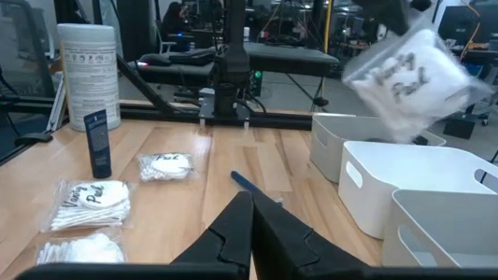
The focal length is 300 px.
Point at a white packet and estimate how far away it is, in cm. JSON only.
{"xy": [408, 78], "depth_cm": 31.4}
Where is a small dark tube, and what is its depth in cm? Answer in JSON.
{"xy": [94, 120], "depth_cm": 43.3}
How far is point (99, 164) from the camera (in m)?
0.452
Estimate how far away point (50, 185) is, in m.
0.432
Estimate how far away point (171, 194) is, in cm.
43.0
